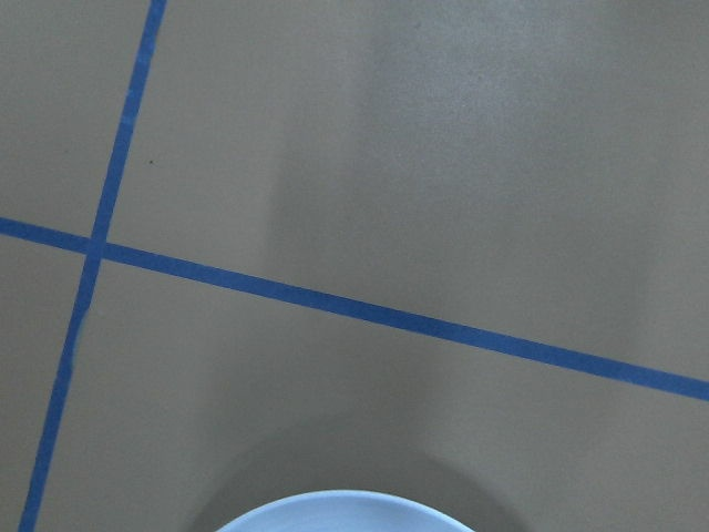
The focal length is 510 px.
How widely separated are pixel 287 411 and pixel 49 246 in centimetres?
17.4

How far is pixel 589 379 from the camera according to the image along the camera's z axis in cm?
27.6

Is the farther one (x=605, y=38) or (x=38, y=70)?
(x=38, y=70)

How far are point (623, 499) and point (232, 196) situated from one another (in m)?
0.271

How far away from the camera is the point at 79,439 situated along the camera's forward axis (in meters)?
0.300

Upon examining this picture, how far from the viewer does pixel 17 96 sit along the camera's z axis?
0.313 meters

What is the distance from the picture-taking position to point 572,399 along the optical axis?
10.89 inches

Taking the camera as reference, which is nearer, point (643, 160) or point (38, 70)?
point (643, 160)

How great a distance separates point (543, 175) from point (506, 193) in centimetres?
2.2

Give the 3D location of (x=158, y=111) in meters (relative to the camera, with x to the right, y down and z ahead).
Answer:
(-0.117, -0.091, 0.304)

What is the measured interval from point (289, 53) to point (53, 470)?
0.922 feet

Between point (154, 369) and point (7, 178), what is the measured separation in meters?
0.149

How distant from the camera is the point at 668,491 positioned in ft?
0.887

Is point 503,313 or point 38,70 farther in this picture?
point 38,70

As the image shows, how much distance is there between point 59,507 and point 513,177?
0.324m

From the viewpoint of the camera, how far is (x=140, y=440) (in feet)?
0.972

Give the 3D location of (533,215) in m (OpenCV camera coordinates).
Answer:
(0.098, -0.027, 0.282)

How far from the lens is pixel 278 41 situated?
0.299m

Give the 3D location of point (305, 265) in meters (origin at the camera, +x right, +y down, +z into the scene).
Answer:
(-0.029, 0.001, 0.292)

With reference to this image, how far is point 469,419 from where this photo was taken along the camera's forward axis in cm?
28.1

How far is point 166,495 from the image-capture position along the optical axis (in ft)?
0.964
